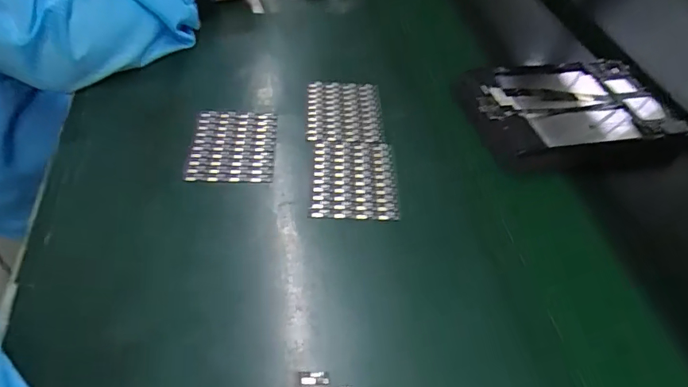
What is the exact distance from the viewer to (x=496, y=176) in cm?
47.7

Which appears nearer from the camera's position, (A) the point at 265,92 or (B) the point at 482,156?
(B) the point at 482,156

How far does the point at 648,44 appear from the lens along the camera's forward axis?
1.029 meters

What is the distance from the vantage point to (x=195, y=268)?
14.76 inches

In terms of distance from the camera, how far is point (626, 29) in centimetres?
103.1

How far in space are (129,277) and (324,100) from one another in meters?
0.288

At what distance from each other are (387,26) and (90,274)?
0.749m

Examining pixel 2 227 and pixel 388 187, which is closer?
pixel 388 187

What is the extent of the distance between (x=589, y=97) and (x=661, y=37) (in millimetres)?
626

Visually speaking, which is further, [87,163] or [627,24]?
[627,24]

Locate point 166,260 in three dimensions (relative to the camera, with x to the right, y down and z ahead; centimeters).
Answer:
(-14.6, 5.5, 38.5)

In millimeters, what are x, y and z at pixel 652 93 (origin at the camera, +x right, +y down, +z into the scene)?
(389, -127, 572)

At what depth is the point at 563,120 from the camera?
0.532 m

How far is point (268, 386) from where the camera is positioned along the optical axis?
1.047 ft

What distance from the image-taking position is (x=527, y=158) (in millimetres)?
477

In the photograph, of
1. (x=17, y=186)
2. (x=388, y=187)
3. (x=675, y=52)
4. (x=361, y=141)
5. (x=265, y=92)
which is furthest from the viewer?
(x=675, y=52)

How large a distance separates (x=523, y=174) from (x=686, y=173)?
242 mm

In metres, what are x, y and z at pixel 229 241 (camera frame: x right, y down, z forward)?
(-0.097, 0.040, 0.391)

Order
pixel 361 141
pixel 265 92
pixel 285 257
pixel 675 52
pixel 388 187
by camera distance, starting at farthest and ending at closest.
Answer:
pixel 675 52, pixel 265 92, pixel 361 141, pixel 388 187, pixel 285 257

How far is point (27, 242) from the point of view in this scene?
38.0 cm

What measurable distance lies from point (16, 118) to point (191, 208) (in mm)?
407

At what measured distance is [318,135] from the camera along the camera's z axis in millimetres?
499

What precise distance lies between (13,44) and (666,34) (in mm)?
1183
